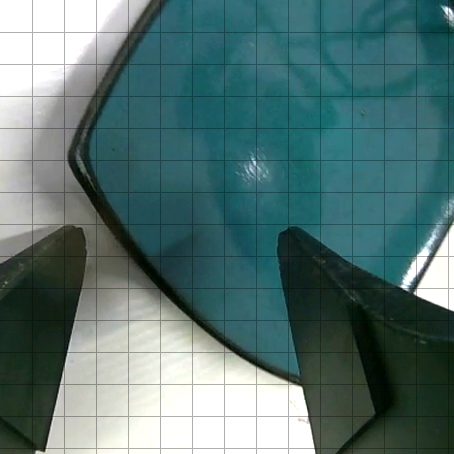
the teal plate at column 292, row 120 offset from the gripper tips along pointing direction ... 4.3 centimetres
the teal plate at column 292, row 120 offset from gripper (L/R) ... right by 3.9 centimetres
